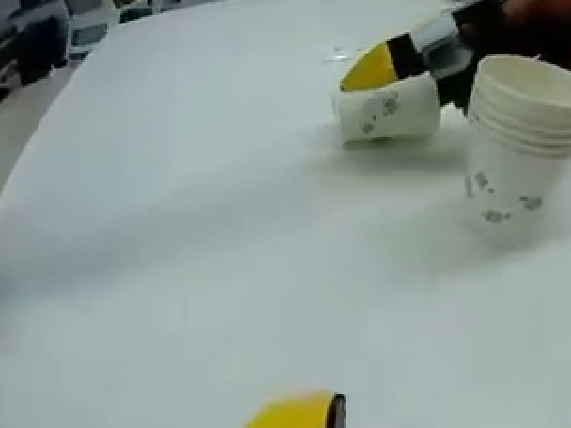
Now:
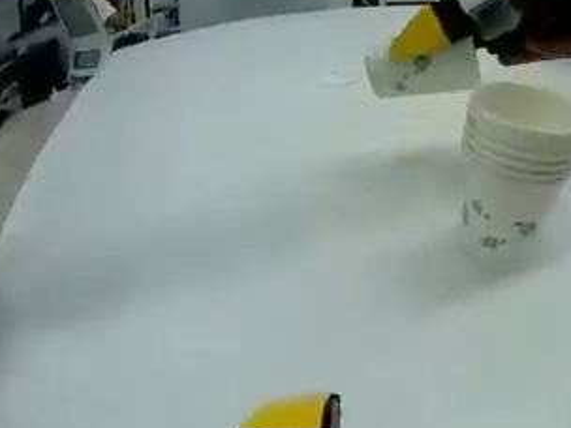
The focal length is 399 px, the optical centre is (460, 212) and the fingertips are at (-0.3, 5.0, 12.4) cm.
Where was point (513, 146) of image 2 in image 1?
[520, 117]
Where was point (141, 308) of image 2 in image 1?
[138, 283]
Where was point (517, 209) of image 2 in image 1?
[522, 183]
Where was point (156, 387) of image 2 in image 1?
[153, 363]
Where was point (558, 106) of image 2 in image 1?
[566, 79]
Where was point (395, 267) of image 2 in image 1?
[396, 242]
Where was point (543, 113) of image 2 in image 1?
[551, 85]
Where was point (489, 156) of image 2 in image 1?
[495, 128]
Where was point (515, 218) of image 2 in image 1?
[520, 193]
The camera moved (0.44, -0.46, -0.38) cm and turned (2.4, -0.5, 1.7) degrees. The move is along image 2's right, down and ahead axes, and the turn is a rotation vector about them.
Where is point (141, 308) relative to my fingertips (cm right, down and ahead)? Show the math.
In image 1: (138, 283)
Lens distortion: too large to triangulate
Depth by eye ≈ 19.9 cm
Right of the camera ≈ -21.5 cm
Down from the camera ≈ 6.5 cm
Offset = (right, down, depth) - fingertips = (-21.5, 6.5, 19.9) - (-0.3, 5.0, 12.4) = (-21.2, 1.5, 7.5) cm
Is that point where the fingertips would close? no
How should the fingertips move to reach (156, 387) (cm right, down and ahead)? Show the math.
In image 1: (153, 363)
Lens distortion: too large to triangulate
Depth by eye ≈ 16.2 cm
Right of the camera ≈ -17.4 cm
Down from the camera ≈ 10.1 cm
Offset = (right, down, depth) - fingertips = (-17.4, 10.1, 16.2) - (-0.3, 5.0, 12.4) = (-17.1, 5.1, 3.8) cm
Is that point where the fingertips would close? no
